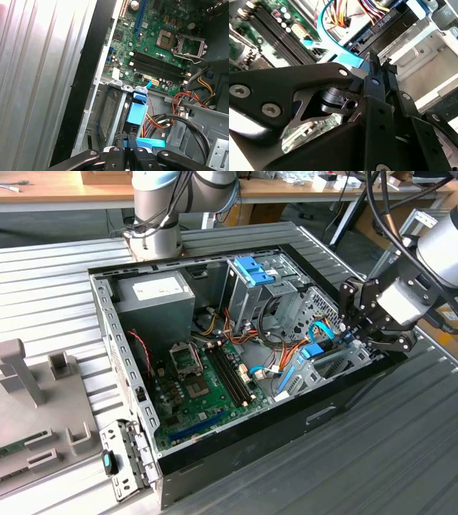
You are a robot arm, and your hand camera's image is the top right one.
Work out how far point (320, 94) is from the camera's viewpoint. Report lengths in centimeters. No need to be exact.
In camera coordinates, point (320, 94) has a depth of 11 cm.

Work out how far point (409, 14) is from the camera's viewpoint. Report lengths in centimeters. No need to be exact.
In camera coordinates, point (409, 14) has a depth of 16 cm.

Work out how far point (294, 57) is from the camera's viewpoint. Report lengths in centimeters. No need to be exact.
In camera coordinates, point (294, 57) has a depth of 35 cm.

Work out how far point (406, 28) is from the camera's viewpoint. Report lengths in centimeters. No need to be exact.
In camera coordinates, point (406, 28) has a depth of 16 cm.

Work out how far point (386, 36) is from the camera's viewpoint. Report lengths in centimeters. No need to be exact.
In camera coordinates, point (386, 36) has a depth of 17 cm.

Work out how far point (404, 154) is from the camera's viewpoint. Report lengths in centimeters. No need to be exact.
In camera coordinates, point (404, 154) has a depth of 8 cm.

